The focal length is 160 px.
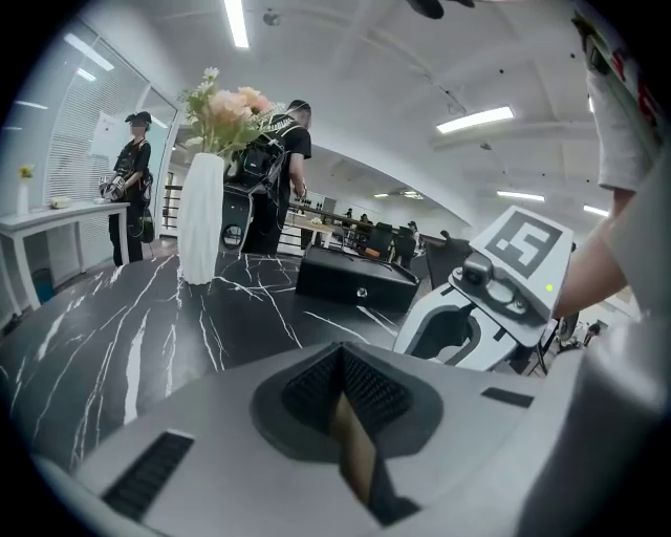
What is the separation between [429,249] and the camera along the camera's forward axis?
101.9 centimetres

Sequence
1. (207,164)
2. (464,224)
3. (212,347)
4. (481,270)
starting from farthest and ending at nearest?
1. (464,224)
2. (207,164)
3. (212,347)
4. (481,270)

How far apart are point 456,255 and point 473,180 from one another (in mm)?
4705

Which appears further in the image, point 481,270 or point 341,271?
point 341,271

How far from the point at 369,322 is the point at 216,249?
0.29 metres

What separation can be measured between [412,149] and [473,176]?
2244mm

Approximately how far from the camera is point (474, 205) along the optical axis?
4029mm

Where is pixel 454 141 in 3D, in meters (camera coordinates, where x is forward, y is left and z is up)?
(2.533, -2.640, 2.866)

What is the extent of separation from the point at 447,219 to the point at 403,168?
116.58 inches

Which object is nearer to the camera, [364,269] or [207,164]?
[207,164]

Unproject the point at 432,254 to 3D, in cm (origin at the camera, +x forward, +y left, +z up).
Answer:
(100.0, -65.1, 8.7)

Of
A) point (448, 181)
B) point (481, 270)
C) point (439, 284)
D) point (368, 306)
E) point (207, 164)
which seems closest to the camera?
point (481, 270)

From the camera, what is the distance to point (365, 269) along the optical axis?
326mm

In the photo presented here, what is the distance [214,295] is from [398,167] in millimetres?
3851

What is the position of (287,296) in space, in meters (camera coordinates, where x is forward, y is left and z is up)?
(0.279, 0.092, -0.054)

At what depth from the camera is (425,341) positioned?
14.8cm

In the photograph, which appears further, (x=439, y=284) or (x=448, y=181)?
(x=448, y=181)

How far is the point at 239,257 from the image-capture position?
15.22 inches

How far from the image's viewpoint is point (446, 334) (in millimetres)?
148

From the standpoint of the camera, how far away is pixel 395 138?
2720mm

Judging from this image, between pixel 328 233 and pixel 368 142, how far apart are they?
2.22 metres

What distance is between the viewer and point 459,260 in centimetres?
103.6

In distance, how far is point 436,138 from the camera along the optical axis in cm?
276.1
